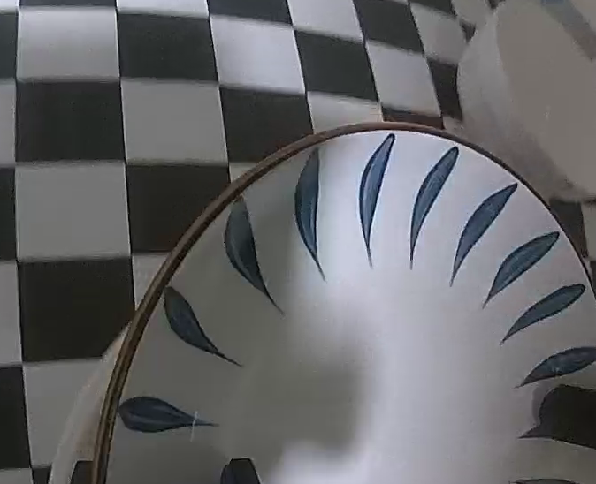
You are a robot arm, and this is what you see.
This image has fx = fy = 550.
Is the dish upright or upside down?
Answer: The dish appears upright, with its inside facing the camera.
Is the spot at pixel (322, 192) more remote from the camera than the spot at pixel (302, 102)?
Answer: No.
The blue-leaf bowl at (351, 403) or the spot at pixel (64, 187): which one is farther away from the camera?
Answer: spot at pixel (64, 187)
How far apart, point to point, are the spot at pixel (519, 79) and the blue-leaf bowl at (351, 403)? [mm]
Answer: 194
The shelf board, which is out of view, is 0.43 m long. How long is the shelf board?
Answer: 0.43 m
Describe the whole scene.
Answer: A round white dish with a ring of blue petal-like marks and a brown rim fills much of the lower part of the view. Beneath it is a black-and-white checkered surface, and part of a pale, rounded object shows at the top right. Dark shapes, likely gripper tips, poke in near the bottom and right edges.
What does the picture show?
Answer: A white dish with blue leaf-shaped marks and a brown rim sits on a black-and-white checkered surface.
